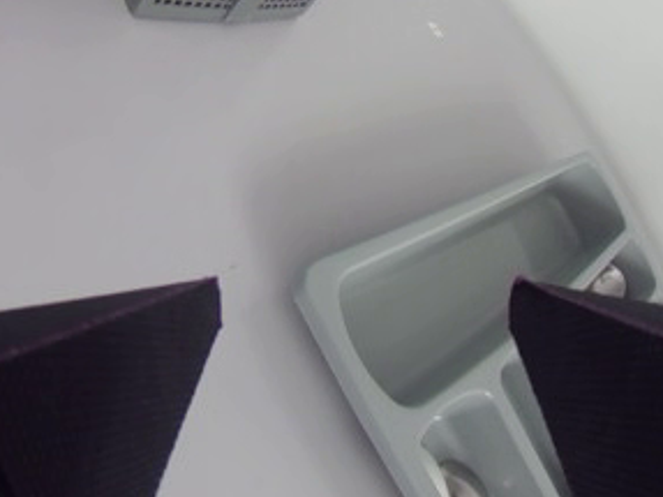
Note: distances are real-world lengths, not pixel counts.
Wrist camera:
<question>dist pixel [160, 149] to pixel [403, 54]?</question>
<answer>0.268 meters</answer>
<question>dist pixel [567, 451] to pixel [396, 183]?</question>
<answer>0.283 meters</answer>
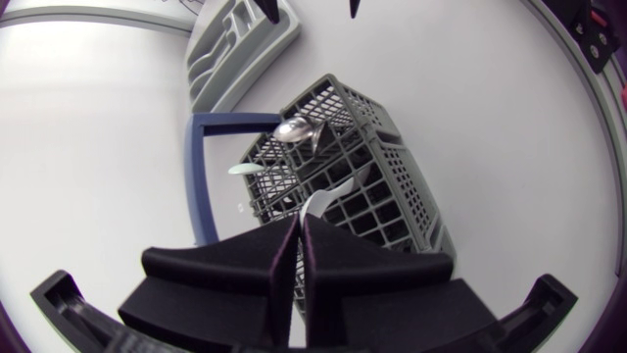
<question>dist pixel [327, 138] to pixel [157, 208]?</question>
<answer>0.629 meters</answer>
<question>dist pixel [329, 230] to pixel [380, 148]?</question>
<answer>0.102 meters</answer>
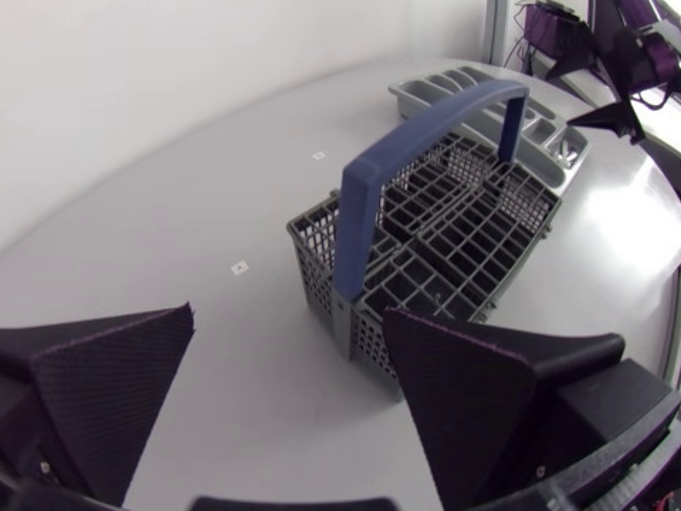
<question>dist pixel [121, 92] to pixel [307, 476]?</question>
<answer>0.643 meters</answer>
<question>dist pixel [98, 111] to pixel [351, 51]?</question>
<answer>0.640 meters</answer>
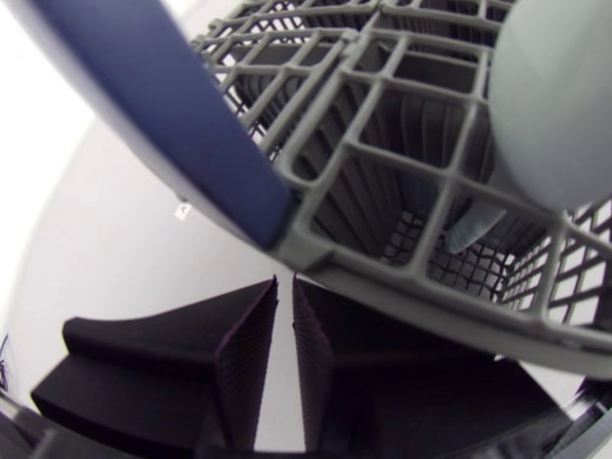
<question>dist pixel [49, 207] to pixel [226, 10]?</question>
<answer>0.489 meters</answer>
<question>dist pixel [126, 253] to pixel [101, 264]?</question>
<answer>0.049 meters</answer>
